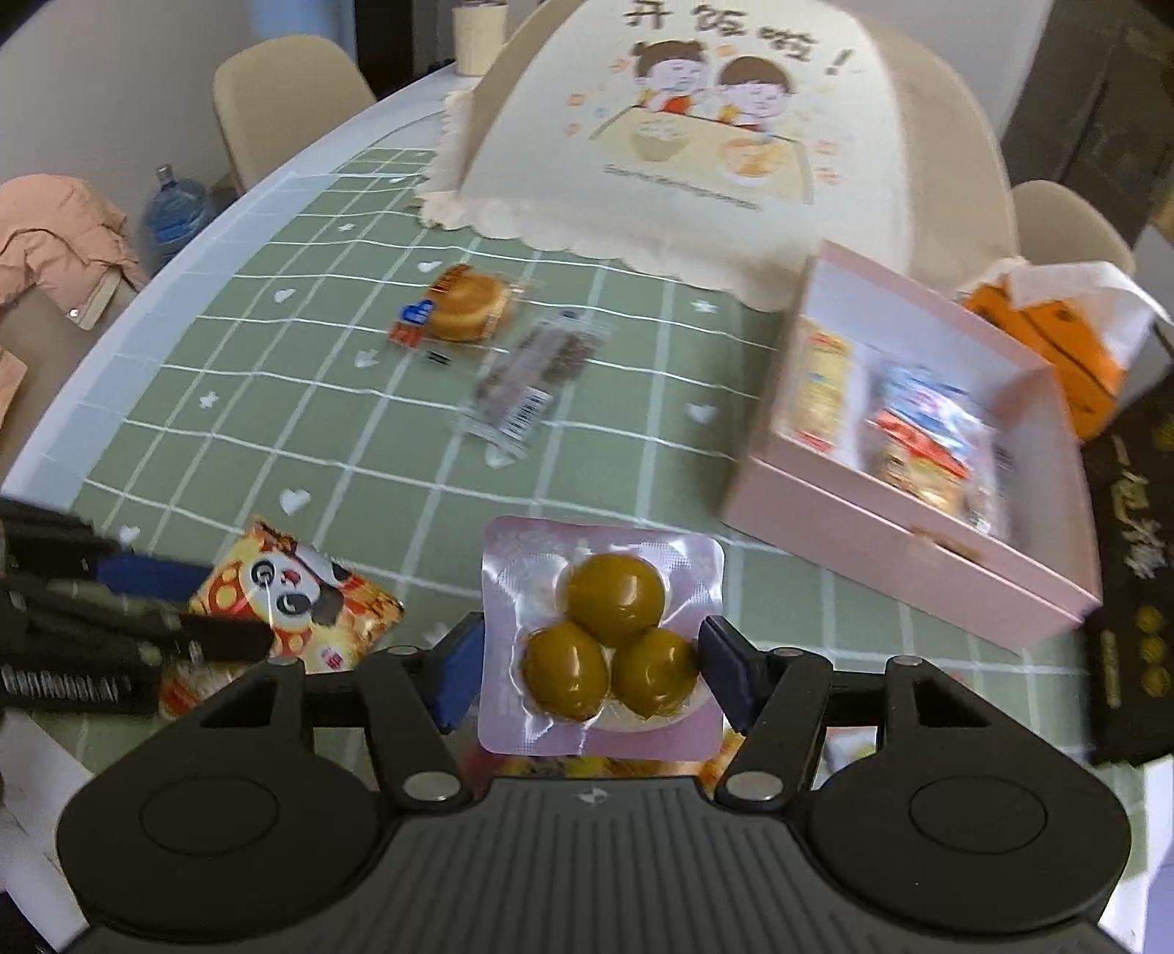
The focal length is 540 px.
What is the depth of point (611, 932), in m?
0.035
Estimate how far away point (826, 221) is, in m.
0.327
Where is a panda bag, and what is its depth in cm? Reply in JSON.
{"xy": [309, 595], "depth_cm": 19.2}
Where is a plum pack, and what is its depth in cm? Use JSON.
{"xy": [602, 639], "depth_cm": 13.3}
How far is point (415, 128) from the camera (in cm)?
52.7
